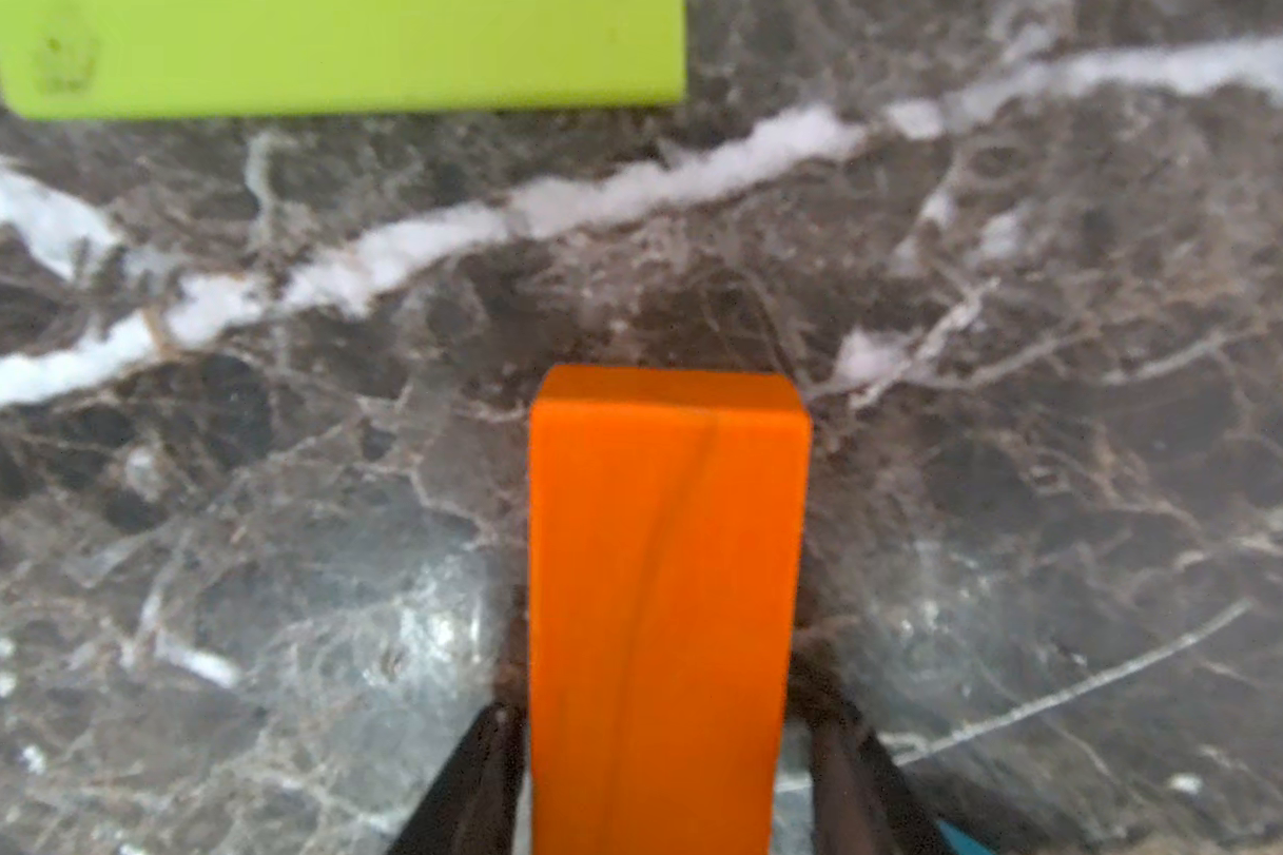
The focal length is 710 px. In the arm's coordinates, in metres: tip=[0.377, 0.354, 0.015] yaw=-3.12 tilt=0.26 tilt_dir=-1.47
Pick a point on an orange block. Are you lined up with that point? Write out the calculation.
Orange block: at (666, 455)
Where the gripper would land: (667, 745)
Offset right in the image ≈ 0.000 m
Offset up in the image ≈ 0.044 m
Image right, in the arm's axes = (cos(yaw), sin(yaw)) = (cos(-3.12), sin(-3.12)) = (-1.000, -0.022)
Image up, in the arm's axes = (-sin(yaw), cos(yaw)) = (0.022, -1.000)
Move = offset right · image right + offset up · image up = 0.000 · (-1.000, -0.022) + 0.044 · (0.022, -1.000) = (0.001, -0.044) m
Goal = tip + move = (0.377, 0.354) + (0.001, -0.044) = (0.378, 0.310) m
Distance to move = √(0.001² + (-0.044)²) = 0.044 m
Lined up (within 0.02 m)? 0.044 ≥ 0.02, so no
